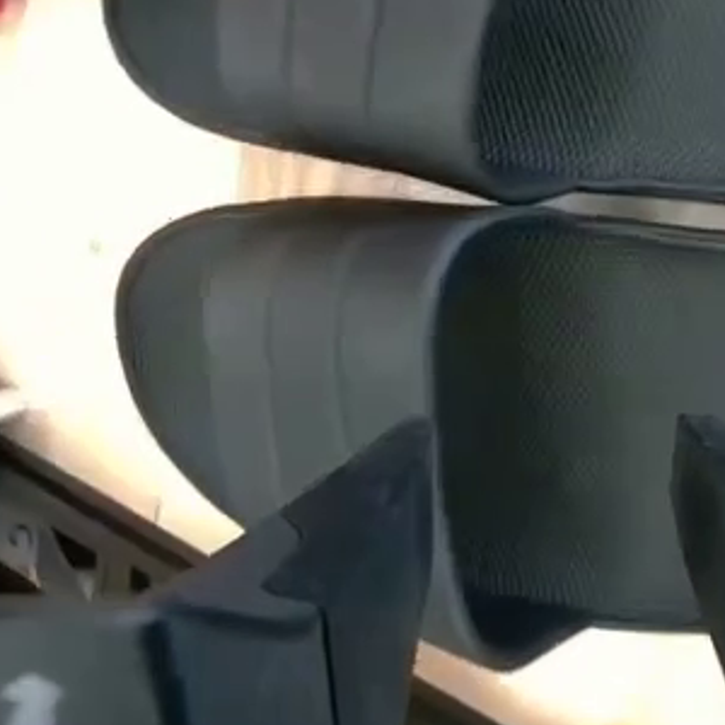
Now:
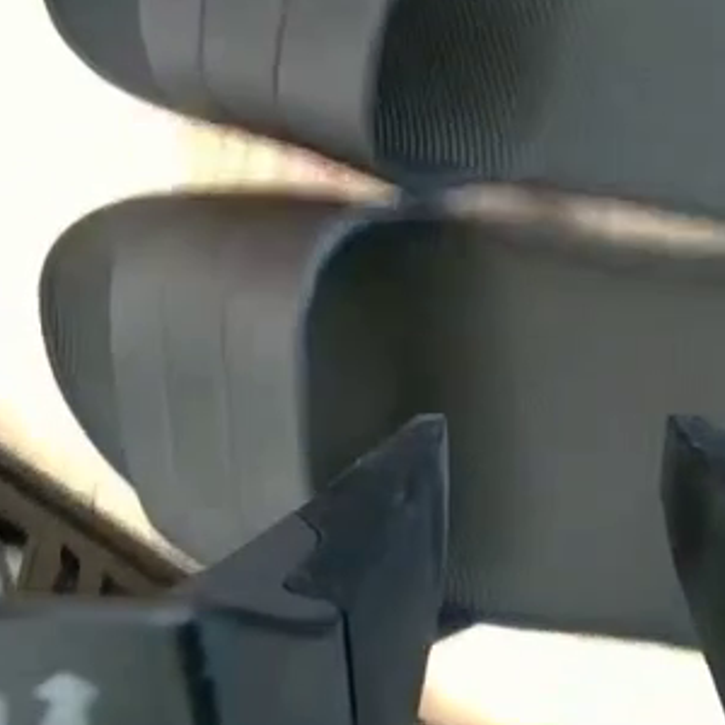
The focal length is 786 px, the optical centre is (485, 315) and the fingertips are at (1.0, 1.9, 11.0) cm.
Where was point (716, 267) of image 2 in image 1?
out of view
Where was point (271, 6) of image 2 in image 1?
[362, 24]
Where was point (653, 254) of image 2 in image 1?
out of view
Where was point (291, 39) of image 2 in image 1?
[384, 59]
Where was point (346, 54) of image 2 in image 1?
[449, 68]
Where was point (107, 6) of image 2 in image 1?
[175, 33]
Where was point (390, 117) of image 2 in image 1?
[485, 126]
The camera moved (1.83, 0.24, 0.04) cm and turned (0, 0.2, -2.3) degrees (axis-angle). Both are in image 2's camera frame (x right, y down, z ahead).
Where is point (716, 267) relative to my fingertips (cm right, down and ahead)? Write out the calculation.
Same point in image 1: out of view, so can't triangulate
Depth by eye ≈ 15.7 cm
Right of the camera = (x - centre x) · depth / focal length = (716 - 485) · 15.7 / 786 = 4.6 cm
Down from the camera = (y - centre y) · depth / focal length = (267 - 315) · 15.7 / 786 = -1.0 cm
Offset = (right, down, depth) - fingertips = (4.6, -1.0, 15.7) - (1.0, 1.9, 11.0) = (3.6, -2.9, 4.7) cm
Would the fingertips close on that exact spot? no
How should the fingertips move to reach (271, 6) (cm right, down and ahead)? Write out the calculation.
Same point in image 1: (362, 24)
Lens distortion: small
Corrected for the turn = (362, 24) rotated by (0, -0.2, 2.3) degrees = (371, 19)
Shift in x = 371 - 271 = 100 px
Pixels from centre = 371 - 485 = -114 px
Depth = (focal length · move right - pixels from centre · move ahead) / shift = (786 · 1.83 - (-114) · 0.04) / 100 = (1438.38 - (-4.56)) / 100 = 1442.94 / 100 = 14.4 cm
Right of the camera = (x - centre x) · depth / focal length = (271 - 485) · 14.4 / 786 = -3.9 cm
Down from the camera = (y - centre y) · depth / focal length = (6 - 315) · 14.4 / 786 = -5.7 cm
Offset = (right, down, depth) - fingertips = (-3.9, -5.7, 14.4) - (1.0, 1.9, 11.0) = (-4.9, -7.6, 3.4) cm
Would the fingertips close on that exact spot? no
